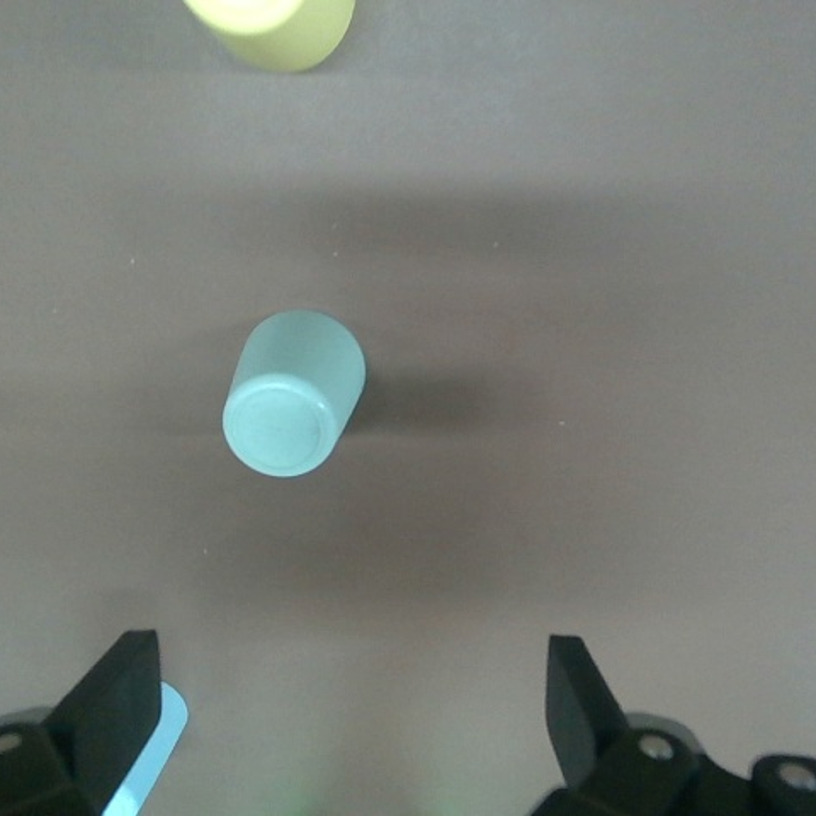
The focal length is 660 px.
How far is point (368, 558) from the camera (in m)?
0.45
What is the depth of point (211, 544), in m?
0.45
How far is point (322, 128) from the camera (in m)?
0.34
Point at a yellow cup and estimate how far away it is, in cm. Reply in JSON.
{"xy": [281, 34], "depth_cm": 26.4}
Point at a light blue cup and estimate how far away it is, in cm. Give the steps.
Pixel: (300, 381)
Endpoints: (238, 366), (347, 420)
Size in pixels = √((347 - 238)² + (420 - 366)²) = 122 px
Physical size ≈ 6.3 cm
Distance from the camera = focal length · physical size / size in pixels = 660 · 6.3 / 122 = 34.1 cm
